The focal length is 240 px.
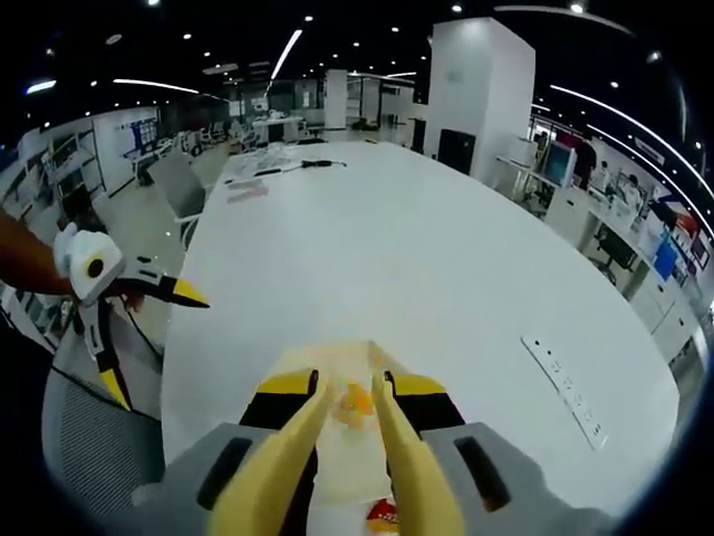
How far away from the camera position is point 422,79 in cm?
256.6

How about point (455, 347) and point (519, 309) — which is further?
point (519, 309)

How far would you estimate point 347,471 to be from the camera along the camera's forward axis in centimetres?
18.5

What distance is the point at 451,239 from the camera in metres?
0.557

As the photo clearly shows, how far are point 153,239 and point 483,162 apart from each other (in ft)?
13.331

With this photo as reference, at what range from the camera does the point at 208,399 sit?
236mm

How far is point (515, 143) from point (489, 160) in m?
0.486

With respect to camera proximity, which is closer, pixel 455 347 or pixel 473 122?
pixel 455 347

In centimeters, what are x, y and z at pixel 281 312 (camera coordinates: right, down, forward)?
(-11.7, 7.0, 36.6)

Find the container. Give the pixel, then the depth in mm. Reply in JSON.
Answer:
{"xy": [335, 360], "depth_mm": 289}

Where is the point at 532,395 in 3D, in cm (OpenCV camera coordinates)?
(27.1, 19.2, 24.1)

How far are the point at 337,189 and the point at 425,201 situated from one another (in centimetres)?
30.1

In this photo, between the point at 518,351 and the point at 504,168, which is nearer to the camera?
the point at 518,351

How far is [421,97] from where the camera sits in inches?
107.12

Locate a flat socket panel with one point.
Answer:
[563,385]

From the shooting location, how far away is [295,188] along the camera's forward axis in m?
0.784

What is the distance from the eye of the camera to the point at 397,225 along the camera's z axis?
59.5 cm

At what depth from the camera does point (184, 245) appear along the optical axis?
109.5 cm

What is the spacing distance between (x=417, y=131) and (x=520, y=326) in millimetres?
3548
